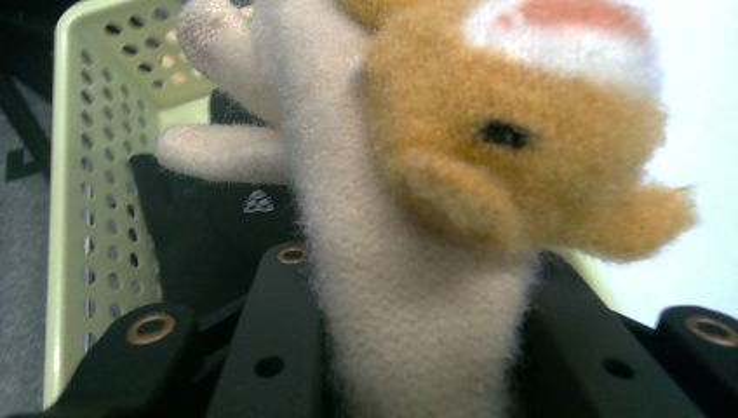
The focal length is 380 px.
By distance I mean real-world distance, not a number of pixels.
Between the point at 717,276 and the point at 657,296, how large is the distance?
0.038m

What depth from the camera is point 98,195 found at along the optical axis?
0.634ft

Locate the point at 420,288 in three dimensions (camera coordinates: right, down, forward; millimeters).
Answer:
(8, 13, 62)

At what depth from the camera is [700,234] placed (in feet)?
0.728

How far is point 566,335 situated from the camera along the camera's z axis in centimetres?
6.1

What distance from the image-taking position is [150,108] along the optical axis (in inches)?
10.74

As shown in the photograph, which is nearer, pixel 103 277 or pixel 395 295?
pixel 395 295

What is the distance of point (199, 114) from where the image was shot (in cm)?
27.9

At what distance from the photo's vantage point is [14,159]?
99.8 cm

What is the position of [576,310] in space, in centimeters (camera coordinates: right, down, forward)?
(3.7, 1.8, 6.6)

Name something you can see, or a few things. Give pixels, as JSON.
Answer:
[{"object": "plush toy", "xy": [453, 175]}]

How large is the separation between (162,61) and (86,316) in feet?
0.576

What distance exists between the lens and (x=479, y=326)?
6.3cm

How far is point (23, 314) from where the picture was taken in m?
0.842

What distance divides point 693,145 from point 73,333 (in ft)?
1.162

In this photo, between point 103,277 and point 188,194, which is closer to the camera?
point 103,277

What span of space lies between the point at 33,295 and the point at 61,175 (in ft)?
3.102

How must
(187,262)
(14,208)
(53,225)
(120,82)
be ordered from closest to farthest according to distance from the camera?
(53,225) → (187,262) → (120,82) → (14,208)
